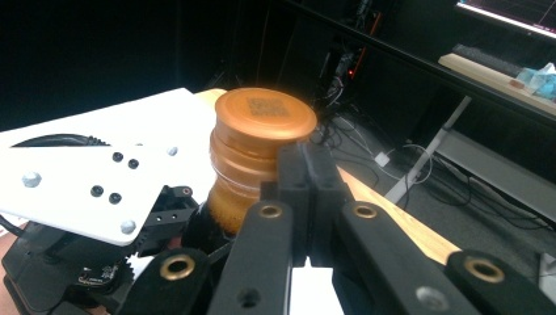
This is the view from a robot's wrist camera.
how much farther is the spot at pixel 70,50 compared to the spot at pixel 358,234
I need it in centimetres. 83.1
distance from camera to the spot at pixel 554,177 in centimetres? 130.1
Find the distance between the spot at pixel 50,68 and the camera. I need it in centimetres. 88.2
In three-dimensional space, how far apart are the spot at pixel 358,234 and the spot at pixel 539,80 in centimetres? 120.4
